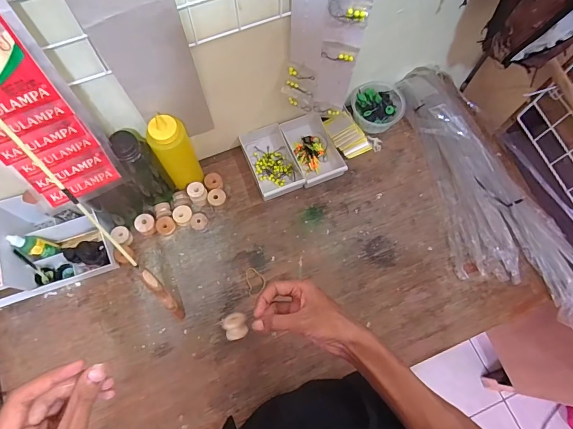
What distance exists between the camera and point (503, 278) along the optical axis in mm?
662

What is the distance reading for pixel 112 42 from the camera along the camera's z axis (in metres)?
0.416

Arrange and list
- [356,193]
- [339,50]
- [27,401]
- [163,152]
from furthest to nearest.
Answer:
1. [356,193]
2. [163,152]
3. [339,50]
4. [27,401]

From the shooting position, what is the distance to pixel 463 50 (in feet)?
2.588

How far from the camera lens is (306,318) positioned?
0.453m

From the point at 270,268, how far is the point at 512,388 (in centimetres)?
95.2

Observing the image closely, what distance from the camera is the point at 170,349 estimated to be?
2.031ft

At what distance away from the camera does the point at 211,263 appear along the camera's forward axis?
0.671m

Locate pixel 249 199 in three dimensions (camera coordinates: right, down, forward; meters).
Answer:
(-0.071, -0.028, 0.715)

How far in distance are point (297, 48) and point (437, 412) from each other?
0.501 meters

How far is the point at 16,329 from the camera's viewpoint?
62.5 cm

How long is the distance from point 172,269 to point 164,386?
0.192 meters

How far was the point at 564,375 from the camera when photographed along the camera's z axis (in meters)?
0.892

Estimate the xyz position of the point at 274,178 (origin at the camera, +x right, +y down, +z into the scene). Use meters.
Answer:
(-0.023, -0.069, 0.722)

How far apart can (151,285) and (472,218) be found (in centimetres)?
55.6

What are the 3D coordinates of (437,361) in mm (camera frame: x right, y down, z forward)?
(553, 540, 1387)

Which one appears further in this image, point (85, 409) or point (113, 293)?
point (113, 293)

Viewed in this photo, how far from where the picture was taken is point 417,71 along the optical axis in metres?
0.787

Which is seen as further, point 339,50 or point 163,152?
point 163,152

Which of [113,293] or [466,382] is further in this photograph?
[466,382]

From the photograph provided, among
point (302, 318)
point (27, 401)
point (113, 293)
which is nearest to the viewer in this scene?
point (27, 401)

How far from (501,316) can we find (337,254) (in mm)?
298

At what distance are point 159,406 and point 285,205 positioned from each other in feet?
1.318
